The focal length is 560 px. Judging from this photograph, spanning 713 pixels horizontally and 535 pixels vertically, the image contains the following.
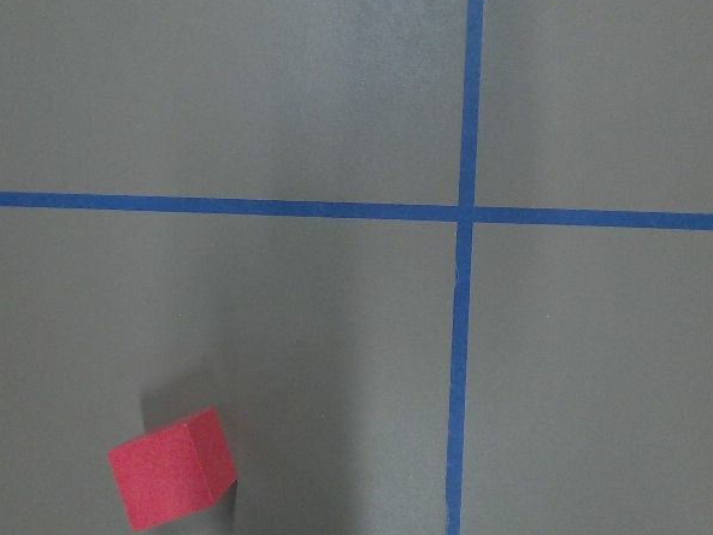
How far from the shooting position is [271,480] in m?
0.363

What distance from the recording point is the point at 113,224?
37.2 centimetres

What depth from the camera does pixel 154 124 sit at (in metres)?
0.372

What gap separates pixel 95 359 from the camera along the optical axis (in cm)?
37.0

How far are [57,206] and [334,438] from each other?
24.3cm

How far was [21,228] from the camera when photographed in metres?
0.375

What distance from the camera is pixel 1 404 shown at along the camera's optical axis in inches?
14.68

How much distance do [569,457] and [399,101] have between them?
0.828ft

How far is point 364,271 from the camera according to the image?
14.28 inches

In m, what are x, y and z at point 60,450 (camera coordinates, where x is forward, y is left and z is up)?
(0.370, 0.200, -0.124)

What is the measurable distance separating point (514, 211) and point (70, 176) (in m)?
0.297

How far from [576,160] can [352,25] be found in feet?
0.555

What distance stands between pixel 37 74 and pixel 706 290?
46.3 cm

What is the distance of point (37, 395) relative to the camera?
1.220ft

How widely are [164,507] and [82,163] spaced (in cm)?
23.0

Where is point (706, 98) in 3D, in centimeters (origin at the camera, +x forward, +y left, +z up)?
(35.4, -22.0, 10.6)

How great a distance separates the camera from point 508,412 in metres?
0.356

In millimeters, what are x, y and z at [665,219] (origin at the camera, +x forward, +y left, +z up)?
(353, -194, 30)
